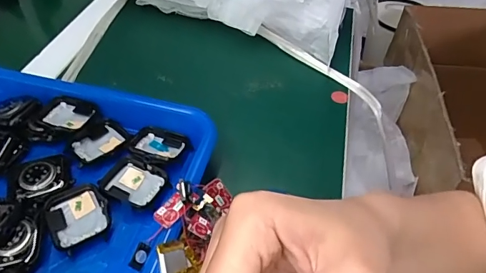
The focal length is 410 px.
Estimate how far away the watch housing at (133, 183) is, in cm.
30.2
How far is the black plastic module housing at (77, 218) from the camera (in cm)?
28.1
